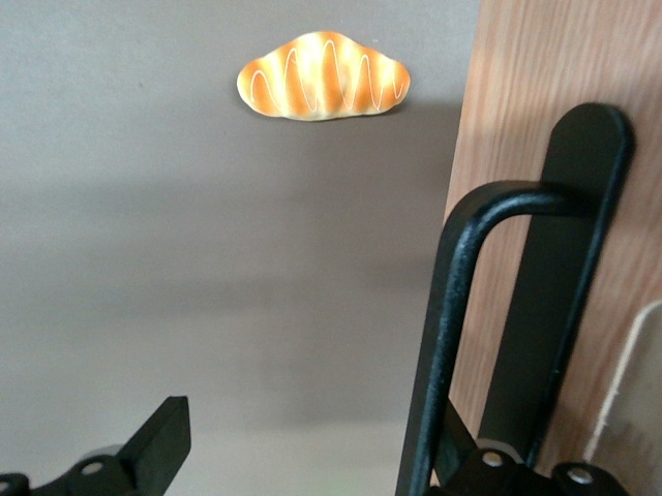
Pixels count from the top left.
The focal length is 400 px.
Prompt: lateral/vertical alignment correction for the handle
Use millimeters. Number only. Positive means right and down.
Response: [+44, -46]

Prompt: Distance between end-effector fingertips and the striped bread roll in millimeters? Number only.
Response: 228

